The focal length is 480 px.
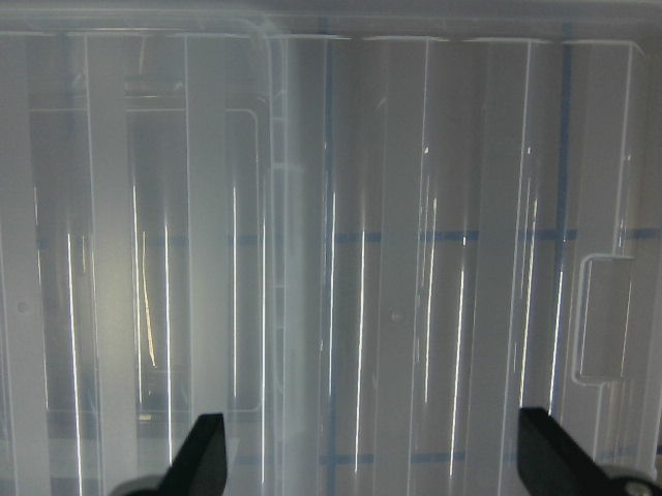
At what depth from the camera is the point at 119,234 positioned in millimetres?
477

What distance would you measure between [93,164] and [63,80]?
8.4 cm

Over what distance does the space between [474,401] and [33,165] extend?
50.4 centimetres

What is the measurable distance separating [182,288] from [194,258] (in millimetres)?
33

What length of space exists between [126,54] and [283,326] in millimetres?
305

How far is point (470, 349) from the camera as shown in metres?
0.502

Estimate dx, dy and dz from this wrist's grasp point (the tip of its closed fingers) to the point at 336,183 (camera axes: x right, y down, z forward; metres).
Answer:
(-0.008, -0.122, 0.318)

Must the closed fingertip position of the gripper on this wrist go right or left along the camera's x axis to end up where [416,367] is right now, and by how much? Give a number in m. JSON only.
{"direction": "right", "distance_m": 0.075}

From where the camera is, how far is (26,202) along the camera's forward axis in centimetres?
46.9

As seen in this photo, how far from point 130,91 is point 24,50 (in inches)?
4.17

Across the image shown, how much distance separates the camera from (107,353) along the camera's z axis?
49.0cm

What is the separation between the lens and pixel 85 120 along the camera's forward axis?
1.519 feet

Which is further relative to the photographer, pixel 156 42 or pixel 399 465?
pixel 399 465

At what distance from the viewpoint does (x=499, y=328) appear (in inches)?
19.70

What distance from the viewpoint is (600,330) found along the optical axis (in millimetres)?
503

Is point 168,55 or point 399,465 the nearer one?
point 168,55

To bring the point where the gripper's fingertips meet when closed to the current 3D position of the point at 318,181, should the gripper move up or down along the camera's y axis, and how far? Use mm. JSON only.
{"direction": "up", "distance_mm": 124}

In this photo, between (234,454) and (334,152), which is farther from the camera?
(234,454)

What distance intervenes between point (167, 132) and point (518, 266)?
0.376 m

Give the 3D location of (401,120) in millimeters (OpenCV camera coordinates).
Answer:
(67, -126, 473)

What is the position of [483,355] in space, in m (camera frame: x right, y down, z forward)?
(0.157, 0.113, 0.503)

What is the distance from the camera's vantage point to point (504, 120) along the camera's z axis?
475 millimetres

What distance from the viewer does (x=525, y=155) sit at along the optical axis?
1.574ft

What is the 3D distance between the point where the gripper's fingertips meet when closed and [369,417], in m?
0.370

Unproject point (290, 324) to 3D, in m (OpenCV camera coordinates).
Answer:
(-0.044, 0.079, 0.494)
